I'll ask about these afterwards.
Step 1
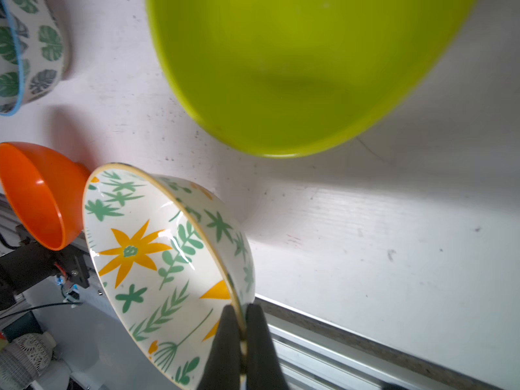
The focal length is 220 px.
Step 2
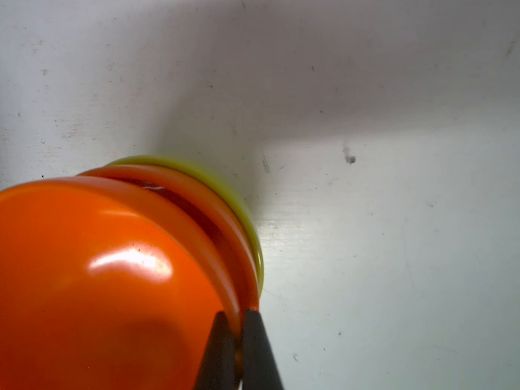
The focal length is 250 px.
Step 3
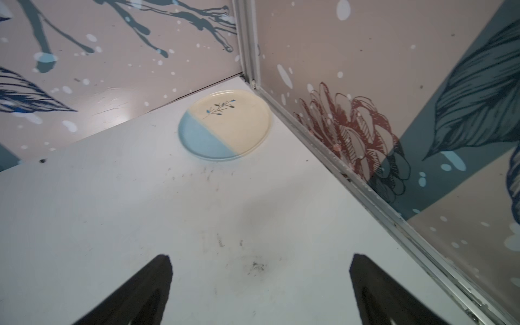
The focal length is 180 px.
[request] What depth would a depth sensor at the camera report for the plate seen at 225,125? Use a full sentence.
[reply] The photo places the plate seen at 225,125 at a depth of 40.3 centimetres.
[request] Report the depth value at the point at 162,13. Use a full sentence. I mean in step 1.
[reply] In camera coordinates, the point at 162,13 has a depth of 8.6 centimetres.
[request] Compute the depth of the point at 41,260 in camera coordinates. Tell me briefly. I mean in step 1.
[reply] The point at 41,260 sits 32.2 centimetres from the camera.
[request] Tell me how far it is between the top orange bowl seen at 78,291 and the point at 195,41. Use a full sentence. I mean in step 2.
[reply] The distance separating the top orange bowl seen at 78,291 and the point at 195,41 is roughly 14.5 centimetres.
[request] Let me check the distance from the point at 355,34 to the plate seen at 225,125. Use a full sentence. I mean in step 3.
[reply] Measured point to point, the point at 355,34 and the plate seen at 225,125 are 27.2 centimetres apart.
